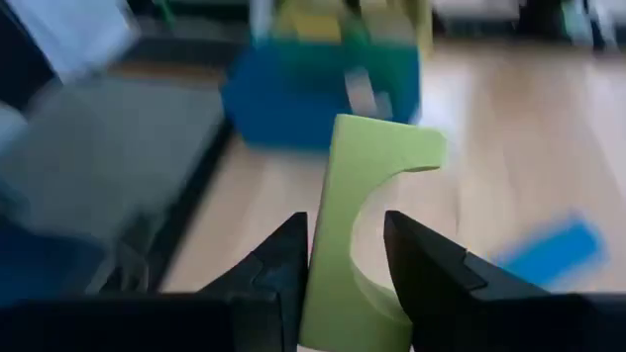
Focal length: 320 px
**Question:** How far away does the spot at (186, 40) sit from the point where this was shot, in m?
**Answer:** 0.493 metres.

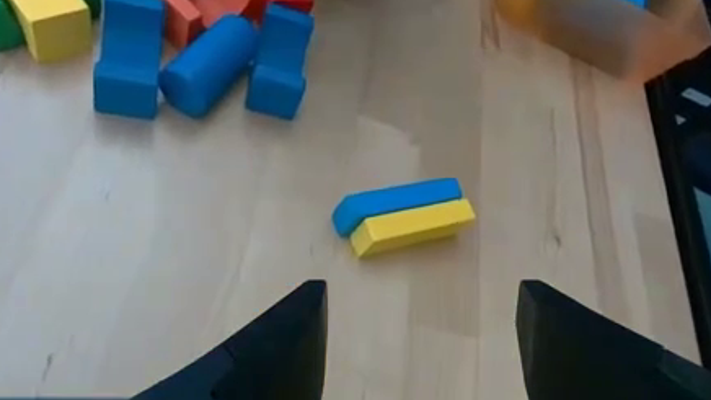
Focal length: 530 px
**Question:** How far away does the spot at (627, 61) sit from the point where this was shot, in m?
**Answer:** 0.475 metres.

